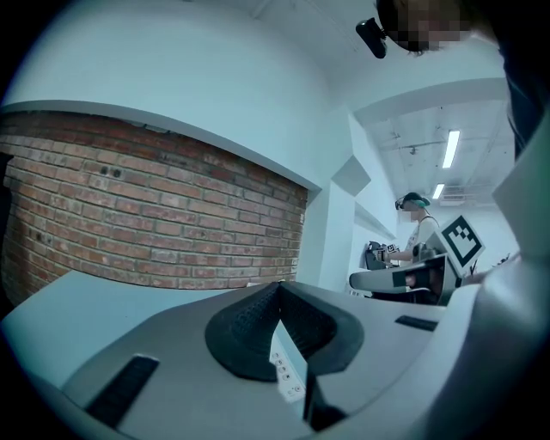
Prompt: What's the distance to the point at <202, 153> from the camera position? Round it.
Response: ~20 in

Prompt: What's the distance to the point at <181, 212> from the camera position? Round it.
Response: ~19 in

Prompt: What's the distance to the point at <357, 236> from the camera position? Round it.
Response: ~62 in

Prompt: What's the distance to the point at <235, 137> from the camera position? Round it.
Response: ~19 in

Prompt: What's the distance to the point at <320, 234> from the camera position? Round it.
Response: ~31 in

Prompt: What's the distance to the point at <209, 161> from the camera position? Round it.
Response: ~21 in

